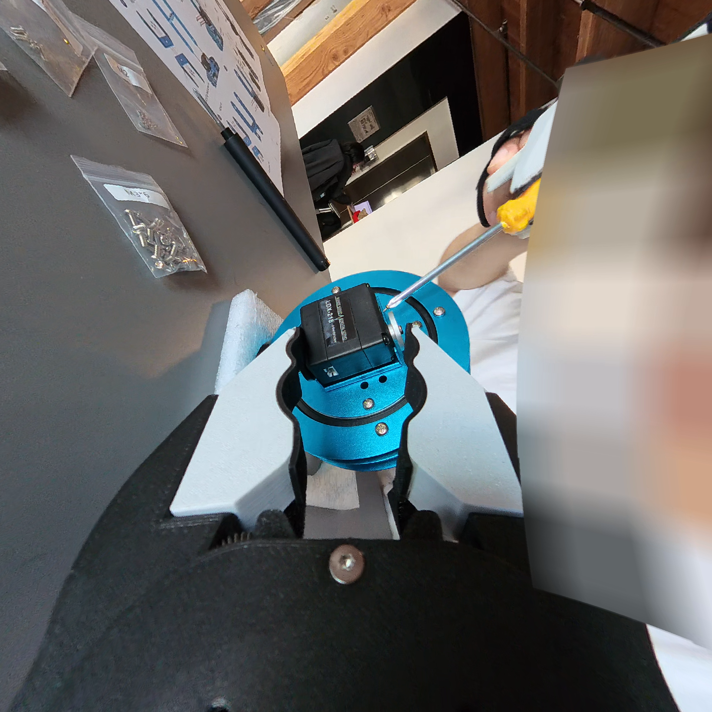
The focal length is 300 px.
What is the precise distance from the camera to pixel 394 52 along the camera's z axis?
13.496 ft

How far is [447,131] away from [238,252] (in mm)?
6204

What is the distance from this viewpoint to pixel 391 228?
3058mm

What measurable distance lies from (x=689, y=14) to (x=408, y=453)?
3.664 meters

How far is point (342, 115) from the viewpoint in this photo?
14.582 ft

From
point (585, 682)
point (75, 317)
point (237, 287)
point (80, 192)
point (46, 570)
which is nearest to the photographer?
point (585, 682)

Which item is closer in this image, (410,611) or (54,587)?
(410,611)

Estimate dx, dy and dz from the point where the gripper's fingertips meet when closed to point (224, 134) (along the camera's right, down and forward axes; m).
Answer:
(-0.117, -0.184, 0.116)

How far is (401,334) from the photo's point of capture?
0.154 meters

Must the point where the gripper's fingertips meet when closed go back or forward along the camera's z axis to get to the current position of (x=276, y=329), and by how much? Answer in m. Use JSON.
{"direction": "forward", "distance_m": 0.052}

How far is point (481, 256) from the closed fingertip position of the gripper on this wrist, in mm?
349

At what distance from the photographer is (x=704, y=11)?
6.141ft

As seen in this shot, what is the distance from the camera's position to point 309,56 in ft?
6.779

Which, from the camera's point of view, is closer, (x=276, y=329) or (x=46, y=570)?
(x=46, y=570)

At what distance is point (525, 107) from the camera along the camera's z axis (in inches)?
147.81

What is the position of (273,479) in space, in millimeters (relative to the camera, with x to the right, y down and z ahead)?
(-19, 28, 68)

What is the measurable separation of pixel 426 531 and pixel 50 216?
0.168 m

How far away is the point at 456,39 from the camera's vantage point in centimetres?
394.2

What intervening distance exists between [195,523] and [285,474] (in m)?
0.020

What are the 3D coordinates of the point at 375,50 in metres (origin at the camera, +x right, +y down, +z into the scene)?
(0.284, -4.455, 4.352)

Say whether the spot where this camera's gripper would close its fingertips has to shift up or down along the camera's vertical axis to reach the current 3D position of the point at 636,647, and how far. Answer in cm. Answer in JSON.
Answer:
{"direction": "down", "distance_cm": 5.8}

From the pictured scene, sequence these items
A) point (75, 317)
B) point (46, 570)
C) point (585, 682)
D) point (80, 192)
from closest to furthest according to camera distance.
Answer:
point (585, 682), point (46, 570), point (75, 317), point (80, 192)

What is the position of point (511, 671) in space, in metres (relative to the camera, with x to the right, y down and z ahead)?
(0.021, 0.042, 0.040)

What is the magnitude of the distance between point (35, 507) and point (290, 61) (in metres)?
3.014

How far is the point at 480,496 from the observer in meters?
0.064

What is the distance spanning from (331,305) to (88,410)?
103 millimetres

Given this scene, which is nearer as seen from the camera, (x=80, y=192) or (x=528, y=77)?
(x=80, y=192)
